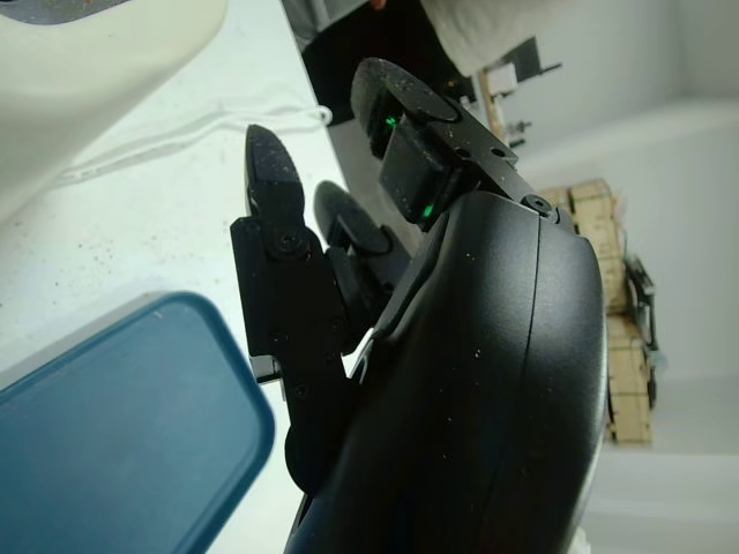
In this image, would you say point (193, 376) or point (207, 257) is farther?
point (207, 257)

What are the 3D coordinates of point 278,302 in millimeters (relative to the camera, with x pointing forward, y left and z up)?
(76, 17, -7)

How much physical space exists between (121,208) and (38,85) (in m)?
0.19

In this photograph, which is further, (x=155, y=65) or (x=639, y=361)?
(x=639, y=361)

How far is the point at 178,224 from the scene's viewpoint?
27.4 cm

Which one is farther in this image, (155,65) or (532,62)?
(532,62)

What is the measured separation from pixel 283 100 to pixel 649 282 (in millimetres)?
2564

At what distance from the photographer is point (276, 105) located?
1.334ft

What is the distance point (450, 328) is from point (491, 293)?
0.035ft

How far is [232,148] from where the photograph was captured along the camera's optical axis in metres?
0.34

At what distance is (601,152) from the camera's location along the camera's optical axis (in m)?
2.20

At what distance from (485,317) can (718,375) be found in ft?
10.57

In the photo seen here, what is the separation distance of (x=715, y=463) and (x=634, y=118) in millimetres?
2094

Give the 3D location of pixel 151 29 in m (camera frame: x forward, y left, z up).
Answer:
(0.101, 0.060, 0.071)

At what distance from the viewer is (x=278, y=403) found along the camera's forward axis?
0.33 m

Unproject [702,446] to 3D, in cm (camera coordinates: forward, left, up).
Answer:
(200.1, -207.8, -105.0)

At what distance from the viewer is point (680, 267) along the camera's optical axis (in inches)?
84.41

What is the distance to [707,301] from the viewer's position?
2.13m

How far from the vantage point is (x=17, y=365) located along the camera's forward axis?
0.585ft

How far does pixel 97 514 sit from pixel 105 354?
91mm

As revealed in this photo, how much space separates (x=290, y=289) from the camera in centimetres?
7.8

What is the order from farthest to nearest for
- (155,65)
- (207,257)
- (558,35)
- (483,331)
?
(558,35)
(207,257)
(155,65)
(483,331)

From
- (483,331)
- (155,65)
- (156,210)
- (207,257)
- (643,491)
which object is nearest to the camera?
(483,331)
